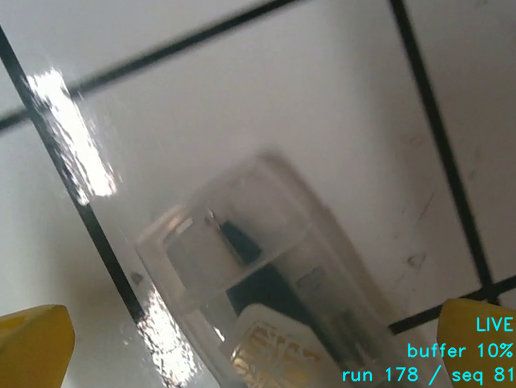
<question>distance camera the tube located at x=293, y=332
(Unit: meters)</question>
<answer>0.105 m</answer>
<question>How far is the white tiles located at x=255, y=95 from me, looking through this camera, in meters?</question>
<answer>0.101 m</answer>
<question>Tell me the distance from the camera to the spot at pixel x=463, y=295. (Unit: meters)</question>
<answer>0.114 m</answer>
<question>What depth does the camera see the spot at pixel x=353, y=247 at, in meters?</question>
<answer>0.109 m</answer>
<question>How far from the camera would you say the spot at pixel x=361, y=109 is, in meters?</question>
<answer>0.103 m</answer>
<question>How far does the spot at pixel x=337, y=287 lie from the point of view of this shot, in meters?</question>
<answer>0.108 m</answer>
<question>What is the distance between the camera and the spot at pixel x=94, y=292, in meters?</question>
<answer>0.109 m</answer>
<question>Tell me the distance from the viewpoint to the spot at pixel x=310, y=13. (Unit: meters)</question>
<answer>0.098 m</answer>
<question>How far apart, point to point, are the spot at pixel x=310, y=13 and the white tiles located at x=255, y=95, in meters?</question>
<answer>0.026 m</answer>
